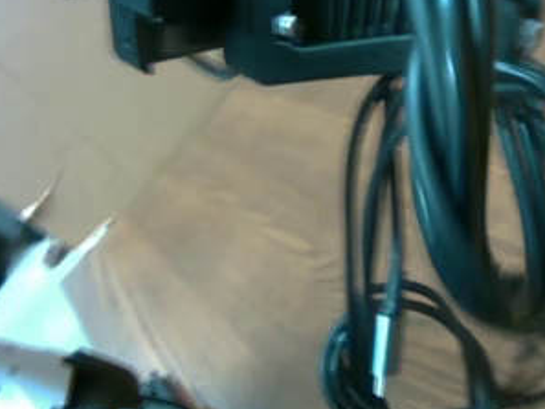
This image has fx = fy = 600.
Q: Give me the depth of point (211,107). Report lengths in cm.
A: 104.3 cm
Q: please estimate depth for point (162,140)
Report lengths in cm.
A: 102.3 cm
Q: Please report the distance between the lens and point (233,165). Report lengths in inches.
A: 34.2 in
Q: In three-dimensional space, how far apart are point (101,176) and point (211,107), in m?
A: 0.211 m
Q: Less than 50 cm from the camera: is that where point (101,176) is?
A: No
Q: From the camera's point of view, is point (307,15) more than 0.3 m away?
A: No
